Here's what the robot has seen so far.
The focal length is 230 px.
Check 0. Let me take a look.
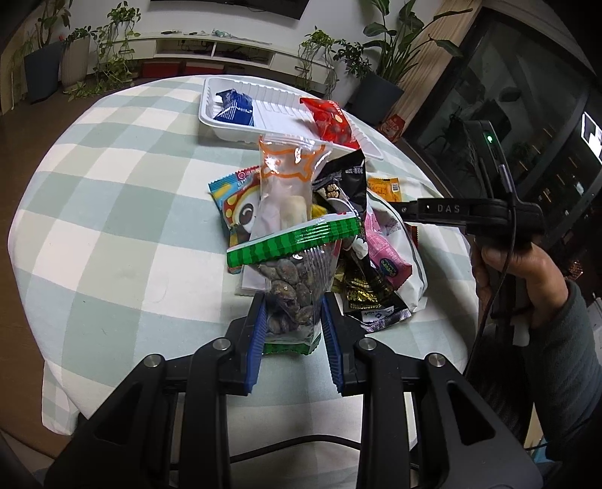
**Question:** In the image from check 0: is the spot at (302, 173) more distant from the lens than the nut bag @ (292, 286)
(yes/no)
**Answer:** yes

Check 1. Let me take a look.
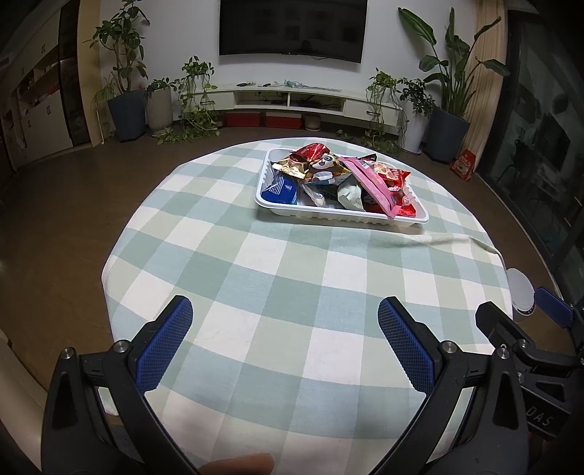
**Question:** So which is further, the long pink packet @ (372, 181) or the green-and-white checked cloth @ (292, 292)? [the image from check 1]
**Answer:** the long pink packet

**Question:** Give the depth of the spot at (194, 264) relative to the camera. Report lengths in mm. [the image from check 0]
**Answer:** 148 mm

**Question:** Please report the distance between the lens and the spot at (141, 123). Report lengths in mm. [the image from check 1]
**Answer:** 1792 mm

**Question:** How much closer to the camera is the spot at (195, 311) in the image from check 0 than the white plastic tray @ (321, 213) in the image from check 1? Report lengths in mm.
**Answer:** 168 mm

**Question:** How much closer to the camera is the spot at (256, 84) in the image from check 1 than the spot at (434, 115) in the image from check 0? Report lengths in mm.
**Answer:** 318 mm

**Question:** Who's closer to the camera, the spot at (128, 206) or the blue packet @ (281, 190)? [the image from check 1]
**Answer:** the blue packet @ (281, 190)

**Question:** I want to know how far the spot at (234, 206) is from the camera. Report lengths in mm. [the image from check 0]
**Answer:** 162 mm

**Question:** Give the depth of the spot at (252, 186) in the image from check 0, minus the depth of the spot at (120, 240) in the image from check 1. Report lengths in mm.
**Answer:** -110 mm

